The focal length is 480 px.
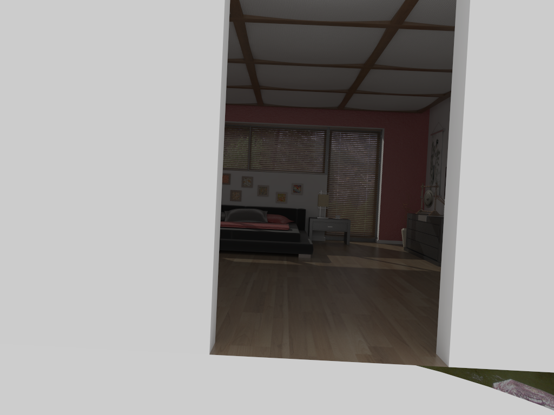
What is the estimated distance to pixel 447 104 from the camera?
7.73 meters

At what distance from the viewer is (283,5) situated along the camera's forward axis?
3.85m

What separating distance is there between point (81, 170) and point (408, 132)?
7256 millimetres

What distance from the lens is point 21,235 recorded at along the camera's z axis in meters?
2.41

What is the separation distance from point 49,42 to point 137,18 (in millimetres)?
453

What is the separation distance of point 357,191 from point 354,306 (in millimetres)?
5536

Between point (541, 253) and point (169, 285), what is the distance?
1.85 m

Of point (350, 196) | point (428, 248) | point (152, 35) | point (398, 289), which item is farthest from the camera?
point (350, 196)

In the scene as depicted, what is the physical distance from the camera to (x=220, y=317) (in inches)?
123

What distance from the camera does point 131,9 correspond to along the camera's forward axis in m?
2.37

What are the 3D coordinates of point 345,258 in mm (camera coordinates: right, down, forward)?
(921, 680, 6454)

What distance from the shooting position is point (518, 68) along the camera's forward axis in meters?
2.35

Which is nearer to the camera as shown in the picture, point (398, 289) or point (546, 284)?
point (546, 284)

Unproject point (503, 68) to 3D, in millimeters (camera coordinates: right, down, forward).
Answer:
(1112, -680, 2351)

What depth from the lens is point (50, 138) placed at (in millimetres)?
2394

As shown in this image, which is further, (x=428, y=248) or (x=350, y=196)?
(x=350, y=196)

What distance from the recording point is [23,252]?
2413mm

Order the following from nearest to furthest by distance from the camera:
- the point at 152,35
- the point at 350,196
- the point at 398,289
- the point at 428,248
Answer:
1. the point at 152,35
2. the point at 398,289
3. the point at 428,248
4. the point at 350,196

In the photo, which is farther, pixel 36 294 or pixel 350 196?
pixel 350 196

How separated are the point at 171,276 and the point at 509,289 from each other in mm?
1683

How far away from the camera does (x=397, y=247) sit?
8134 millimetres

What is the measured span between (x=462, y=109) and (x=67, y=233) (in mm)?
2065

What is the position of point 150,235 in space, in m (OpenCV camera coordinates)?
(-0.63, 0.14, 2.40)
